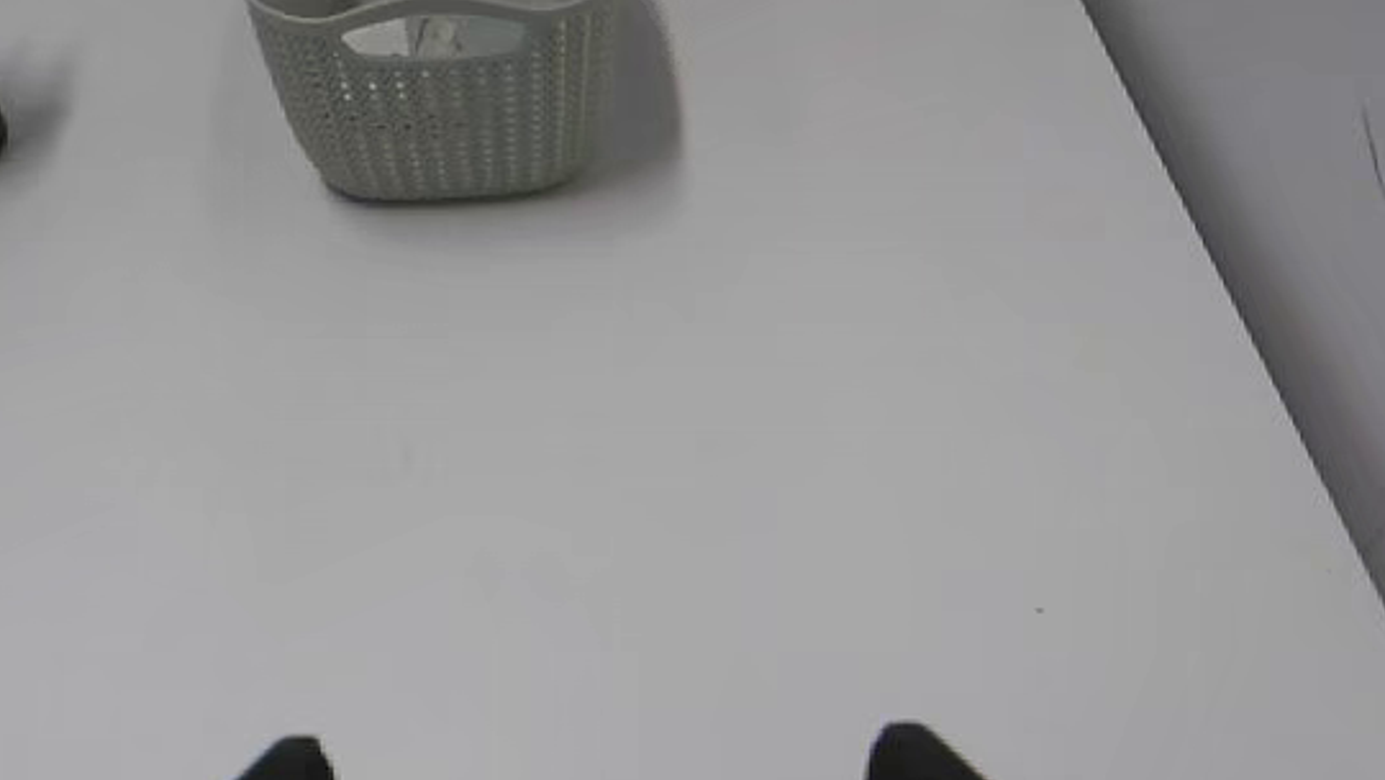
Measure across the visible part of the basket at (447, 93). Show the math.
Physical size ~ 13.1 cm
Edges: (278, 98), (609, 98)
Apparent size = 609 - 278 = 331 px
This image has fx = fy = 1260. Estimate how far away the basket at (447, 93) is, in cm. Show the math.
Depth = focal length * physical size / apparent size = 1260 * 13.1 / 331 = 49.9 cm
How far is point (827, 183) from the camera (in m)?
0.54
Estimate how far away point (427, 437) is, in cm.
45.2
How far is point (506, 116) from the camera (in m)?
0.50
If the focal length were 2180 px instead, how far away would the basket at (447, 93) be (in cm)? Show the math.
Depth = focal length * physical size / apparent size = 2180 * 13.1 / 331 = 86.3 cm
